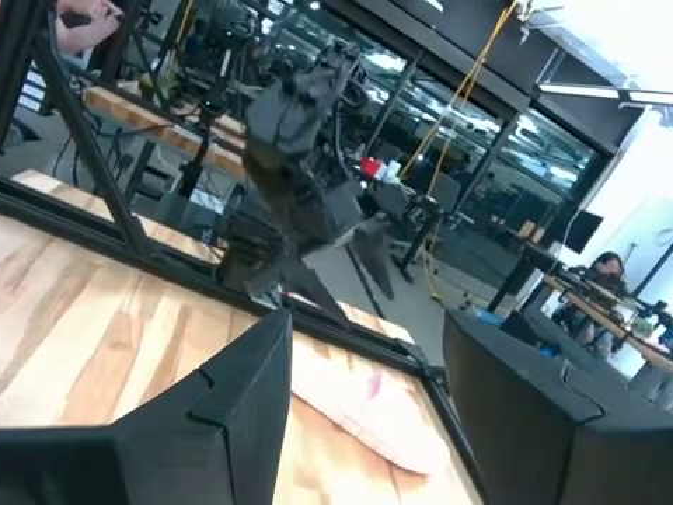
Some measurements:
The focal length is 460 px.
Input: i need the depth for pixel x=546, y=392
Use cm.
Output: ~6.8cm
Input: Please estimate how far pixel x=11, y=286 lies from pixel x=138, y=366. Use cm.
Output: ~16.3cm
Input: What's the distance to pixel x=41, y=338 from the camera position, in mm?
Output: ~443mm
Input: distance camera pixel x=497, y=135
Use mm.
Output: ~4899mm
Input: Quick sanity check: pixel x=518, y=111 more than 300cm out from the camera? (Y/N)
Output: Y
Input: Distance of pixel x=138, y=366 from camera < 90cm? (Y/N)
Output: Y
